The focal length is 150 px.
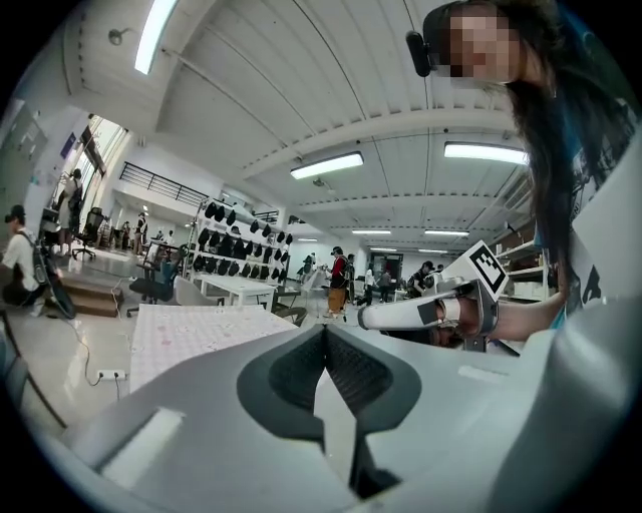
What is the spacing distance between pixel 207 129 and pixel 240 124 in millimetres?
628

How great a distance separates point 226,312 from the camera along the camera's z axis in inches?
28.76

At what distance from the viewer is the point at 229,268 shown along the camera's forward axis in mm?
2275

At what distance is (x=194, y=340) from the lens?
1.309ft

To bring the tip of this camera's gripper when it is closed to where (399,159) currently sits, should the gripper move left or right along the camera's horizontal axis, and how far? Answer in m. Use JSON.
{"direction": "right", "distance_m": 1.185}

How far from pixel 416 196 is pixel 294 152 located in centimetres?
254.8

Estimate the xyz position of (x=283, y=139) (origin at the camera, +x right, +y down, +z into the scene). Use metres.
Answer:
(-0.591, -1.681, 1.928)

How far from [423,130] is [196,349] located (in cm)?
267.6

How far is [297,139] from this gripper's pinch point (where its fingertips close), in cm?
251.1

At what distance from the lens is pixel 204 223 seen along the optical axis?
6.253 ft

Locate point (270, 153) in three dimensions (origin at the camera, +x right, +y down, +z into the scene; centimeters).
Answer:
(-89.6, -167.8, 224.8)

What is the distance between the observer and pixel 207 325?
53.4cm

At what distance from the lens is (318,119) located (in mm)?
1543

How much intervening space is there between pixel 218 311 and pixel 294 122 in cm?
222.3

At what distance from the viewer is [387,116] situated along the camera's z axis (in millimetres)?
1284

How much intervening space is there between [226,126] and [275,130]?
0.773m

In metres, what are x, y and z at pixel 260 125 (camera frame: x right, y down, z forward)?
(-0.868, -1.755, 1.654)

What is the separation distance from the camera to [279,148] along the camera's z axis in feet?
6.975

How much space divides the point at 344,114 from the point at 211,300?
2.461 meters

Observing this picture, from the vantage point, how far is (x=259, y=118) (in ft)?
5.033
